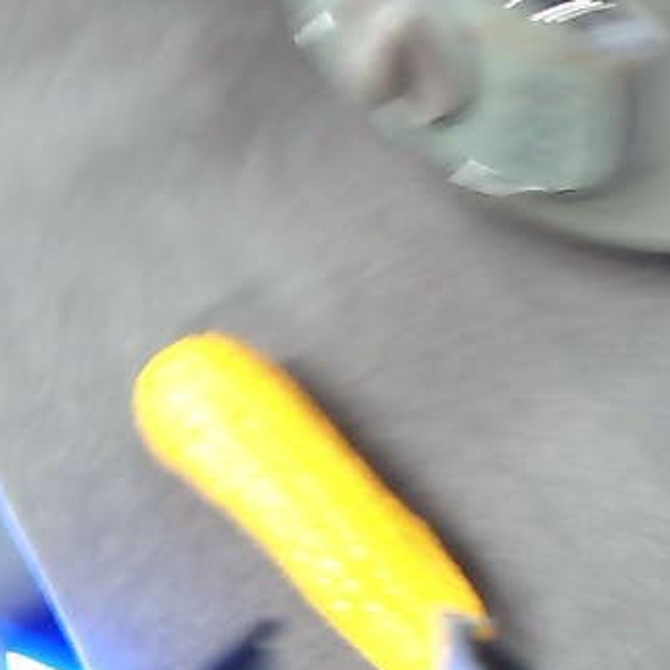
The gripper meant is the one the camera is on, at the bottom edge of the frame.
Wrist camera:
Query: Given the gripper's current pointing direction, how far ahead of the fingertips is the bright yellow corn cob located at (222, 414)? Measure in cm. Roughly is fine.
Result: approx. 14 cm
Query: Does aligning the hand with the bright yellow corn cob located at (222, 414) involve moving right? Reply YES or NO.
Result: NO
